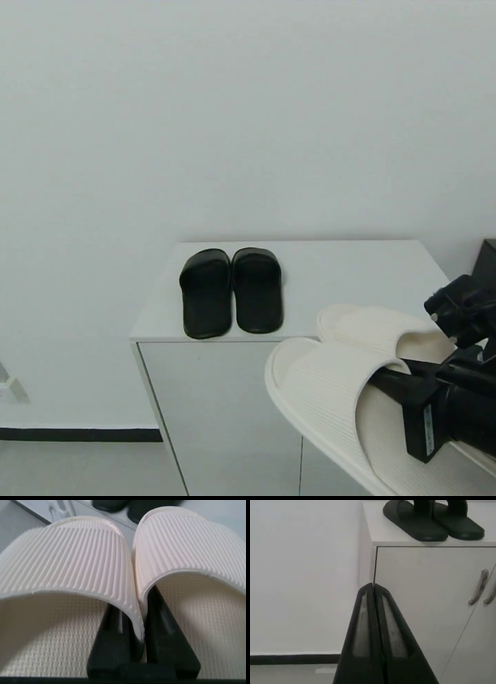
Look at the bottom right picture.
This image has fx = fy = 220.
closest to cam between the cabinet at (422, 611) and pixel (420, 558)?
It looks like pixel (420, 558) is nearer.
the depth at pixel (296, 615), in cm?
68.7 cm or so.
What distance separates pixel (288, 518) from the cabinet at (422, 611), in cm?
Somewhere around 38.4 cm.
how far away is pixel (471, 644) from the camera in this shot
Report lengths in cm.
Looks like 51.2 cm.
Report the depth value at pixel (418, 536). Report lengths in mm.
331 mm from the camera.
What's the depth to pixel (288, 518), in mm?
Its depth is about 515 mm.
